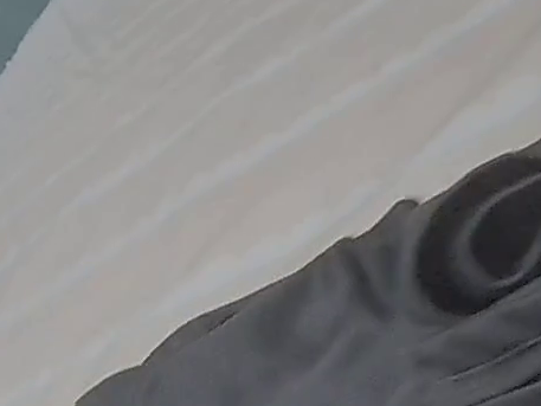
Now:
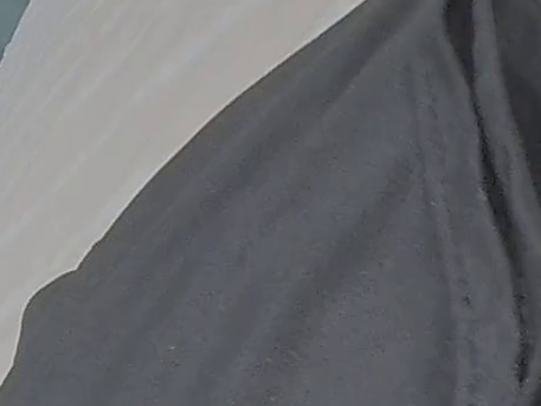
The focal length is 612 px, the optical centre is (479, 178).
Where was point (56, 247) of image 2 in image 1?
[88, 336]
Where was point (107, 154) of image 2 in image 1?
[157, 242]
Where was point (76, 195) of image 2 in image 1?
[112, 283]
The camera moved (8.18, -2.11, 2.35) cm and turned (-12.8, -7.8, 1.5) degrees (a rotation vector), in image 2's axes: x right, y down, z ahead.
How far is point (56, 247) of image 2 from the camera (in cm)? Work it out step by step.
Same point in image 1: (88, 336)
Lens distortion: too large to triangulate
Estimated depth ≈ 34.0 cm
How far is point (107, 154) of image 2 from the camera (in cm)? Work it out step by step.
Same point in image 1: (157, 242)
Lens distortion: too large to triangulate
Estimated depth ≈ 33.5 cm
